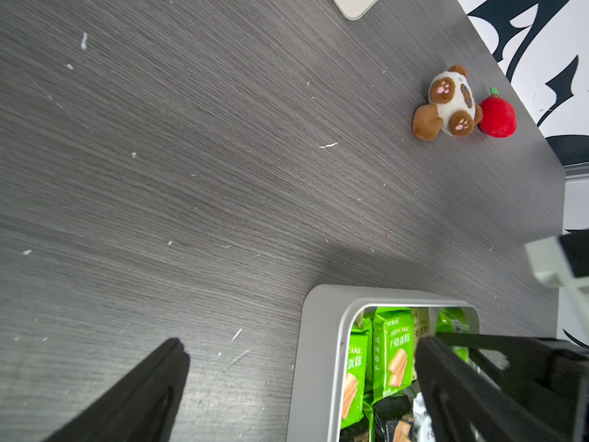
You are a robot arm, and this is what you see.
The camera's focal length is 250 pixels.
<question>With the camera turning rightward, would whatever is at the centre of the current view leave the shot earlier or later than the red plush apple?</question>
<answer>earlier</answer>
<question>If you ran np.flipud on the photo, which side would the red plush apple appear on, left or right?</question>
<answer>right</answer>
